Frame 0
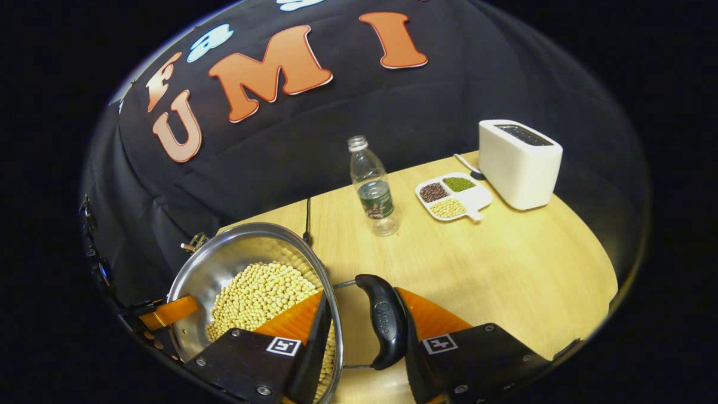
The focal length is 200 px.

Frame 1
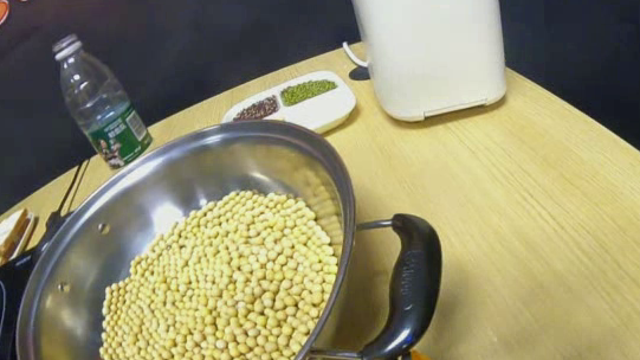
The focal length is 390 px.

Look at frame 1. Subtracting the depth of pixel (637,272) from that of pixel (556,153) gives 0.10 metres.
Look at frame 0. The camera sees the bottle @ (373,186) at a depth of 0.31 metres.
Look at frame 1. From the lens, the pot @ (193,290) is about 0.24 metres away.
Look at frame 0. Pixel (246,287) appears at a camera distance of 0.19 metres.
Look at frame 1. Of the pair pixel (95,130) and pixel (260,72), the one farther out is pixel (260,72).
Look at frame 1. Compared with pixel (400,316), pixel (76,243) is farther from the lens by 0.15 metres.
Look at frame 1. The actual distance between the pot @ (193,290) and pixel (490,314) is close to 0.19 metres.
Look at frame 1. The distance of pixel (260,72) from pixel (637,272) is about 0.65 metres.
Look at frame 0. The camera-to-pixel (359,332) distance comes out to 0.21 metres.
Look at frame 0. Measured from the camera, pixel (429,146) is 0.61 metres away.
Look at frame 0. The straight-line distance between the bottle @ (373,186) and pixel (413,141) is 0.39 metres.
